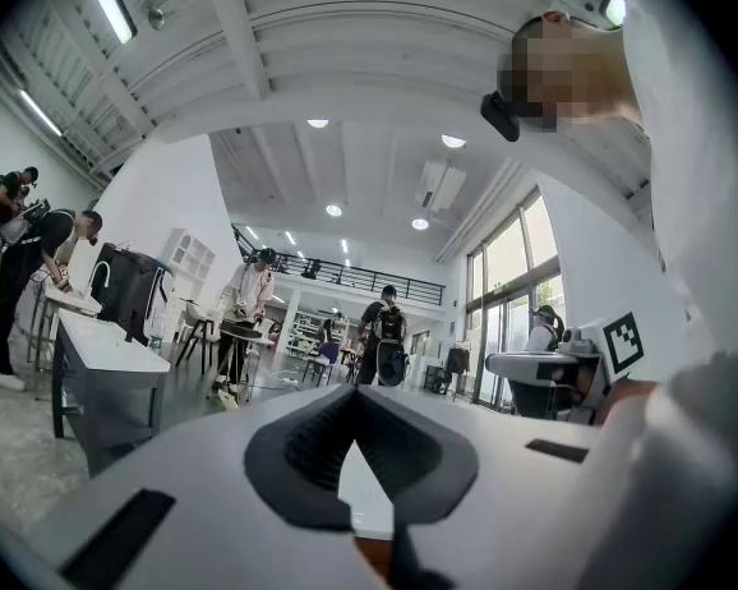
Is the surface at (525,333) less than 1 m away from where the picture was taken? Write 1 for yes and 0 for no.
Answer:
0
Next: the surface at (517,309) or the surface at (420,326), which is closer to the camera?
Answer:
surface at (517,309)
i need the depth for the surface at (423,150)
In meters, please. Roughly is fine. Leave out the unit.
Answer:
4.1
